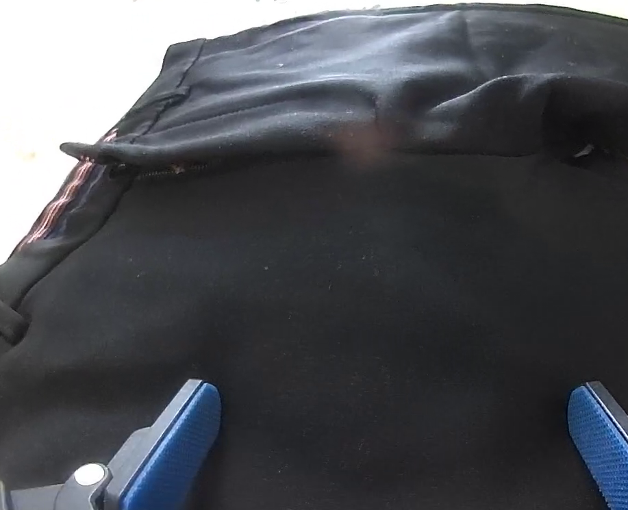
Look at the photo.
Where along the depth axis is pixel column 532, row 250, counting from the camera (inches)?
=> Roughly 4.1 inches from the viewpoint.
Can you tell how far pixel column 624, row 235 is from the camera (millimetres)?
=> It's 97 millimetres away.
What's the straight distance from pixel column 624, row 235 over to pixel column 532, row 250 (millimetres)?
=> It's about 30 millimetres.
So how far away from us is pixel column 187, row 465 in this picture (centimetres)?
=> Pixel column 187, row 465 sits about 8.7 centimetres away.
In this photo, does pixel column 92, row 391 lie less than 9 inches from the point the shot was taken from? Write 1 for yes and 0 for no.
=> 1
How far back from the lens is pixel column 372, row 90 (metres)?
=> I'd estimate 0.150 metres.
